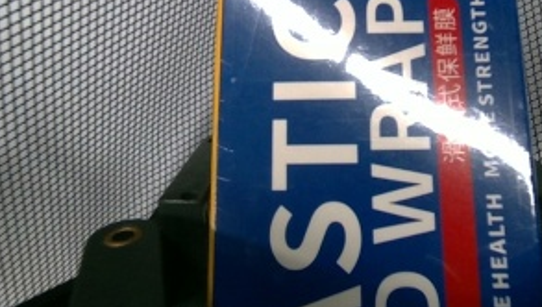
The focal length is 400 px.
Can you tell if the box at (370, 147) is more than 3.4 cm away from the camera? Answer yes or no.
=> Yes.
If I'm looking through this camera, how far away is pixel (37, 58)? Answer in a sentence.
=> The camera is separated from pixel (37, 58) by 28.4 cm.
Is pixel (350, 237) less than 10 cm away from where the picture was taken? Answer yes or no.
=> Yes.
